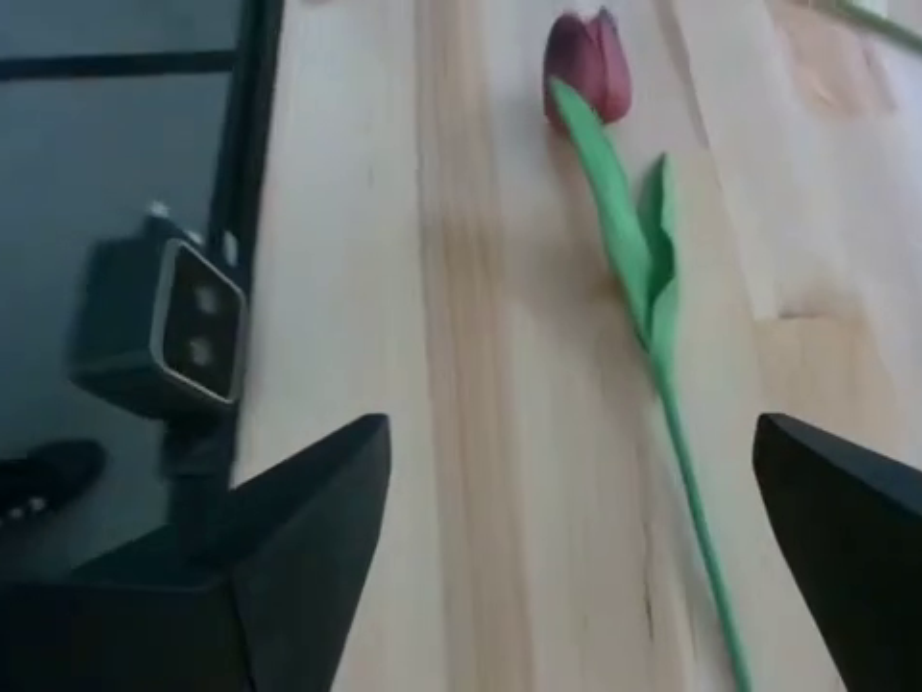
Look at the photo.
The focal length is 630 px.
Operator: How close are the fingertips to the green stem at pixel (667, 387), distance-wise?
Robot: around 11.7 cm
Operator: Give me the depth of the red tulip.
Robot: around 23.7 cm
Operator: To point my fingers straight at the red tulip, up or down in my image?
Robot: up
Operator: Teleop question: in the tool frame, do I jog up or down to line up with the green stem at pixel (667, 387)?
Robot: down
